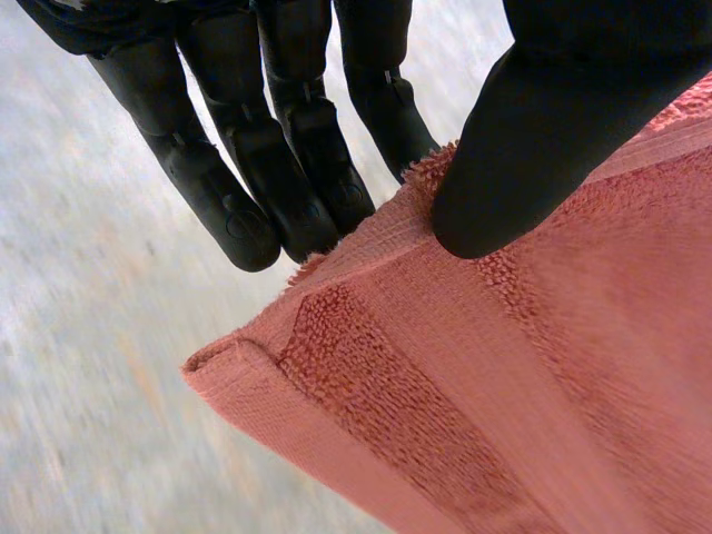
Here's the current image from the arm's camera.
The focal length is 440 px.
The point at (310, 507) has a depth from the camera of 0.464 m.
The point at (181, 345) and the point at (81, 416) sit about 0.146 m from each other.
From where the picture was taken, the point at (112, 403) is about 0.527 m away.
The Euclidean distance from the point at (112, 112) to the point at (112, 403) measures 0.404 m.
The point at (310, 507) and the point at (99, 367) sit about 0.311 m from each other.
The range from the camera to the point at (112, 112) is 0.622 m.
